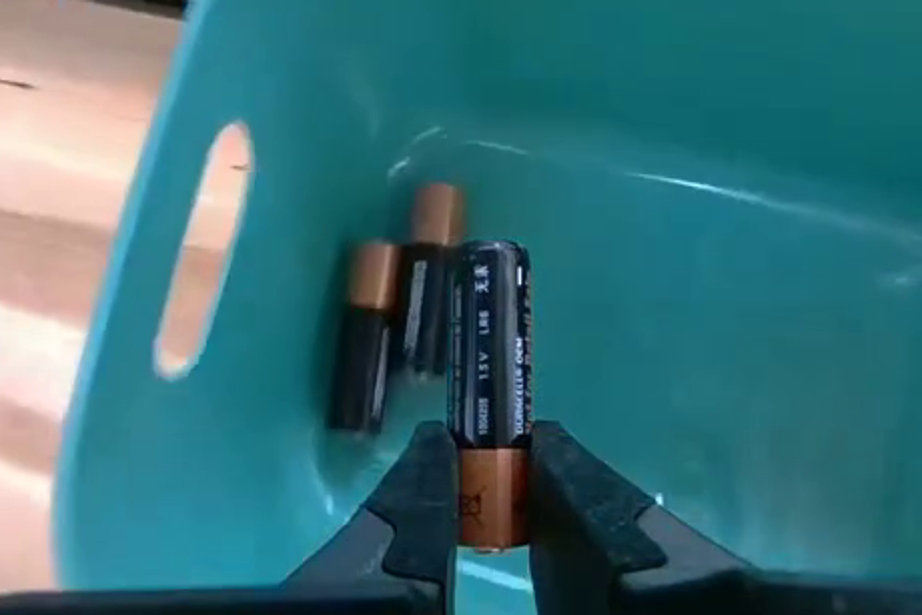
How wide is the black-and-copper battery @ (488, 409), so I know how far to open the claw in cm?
about 1.3 cm

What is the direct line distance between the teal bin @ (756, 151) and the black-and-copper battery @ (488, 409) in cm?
about 10.9 cm

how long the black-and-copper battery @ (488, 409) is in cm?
about 4.9 cm

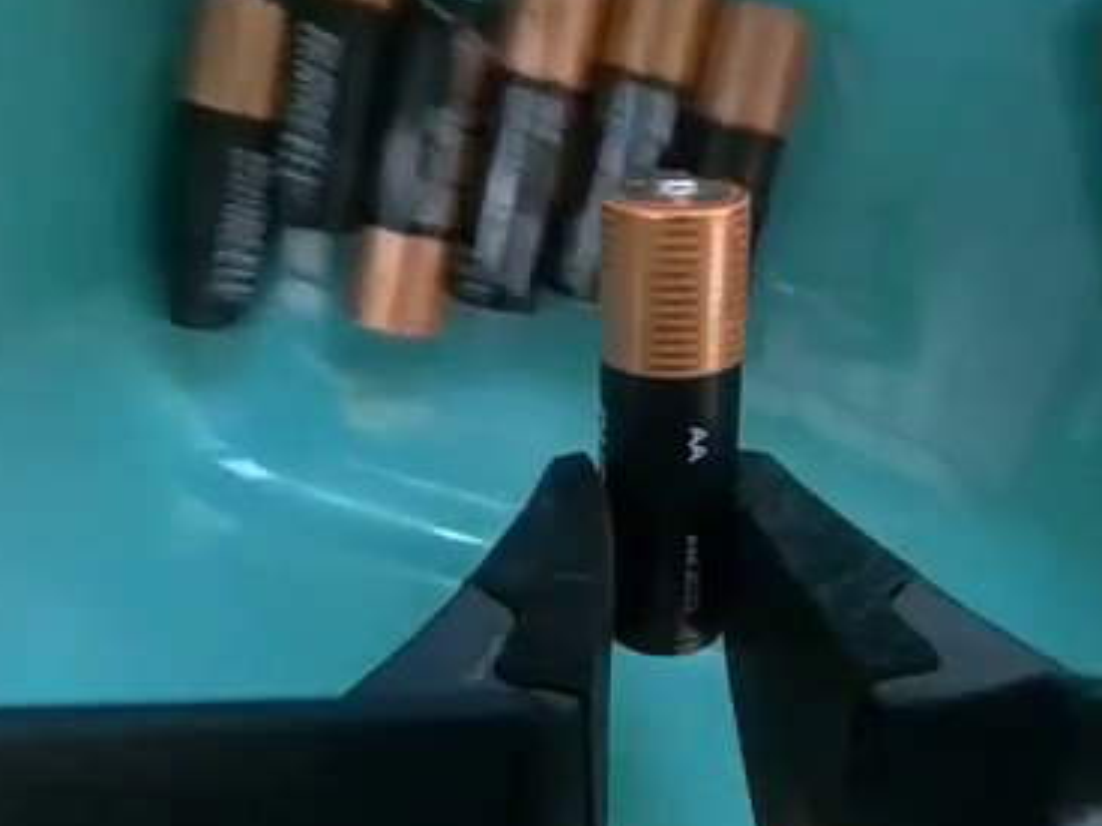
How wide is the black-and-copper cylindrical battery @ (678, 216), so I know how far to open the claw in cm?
about 1.3 cm

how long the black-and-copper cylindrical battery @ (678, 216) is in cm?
about 4.7 cm

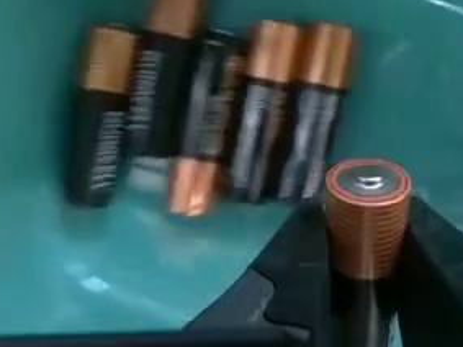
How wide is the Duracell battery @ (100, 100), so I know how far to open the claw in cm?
about 1.3 cm

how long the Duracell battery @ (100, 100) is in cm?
about 4.9 cm

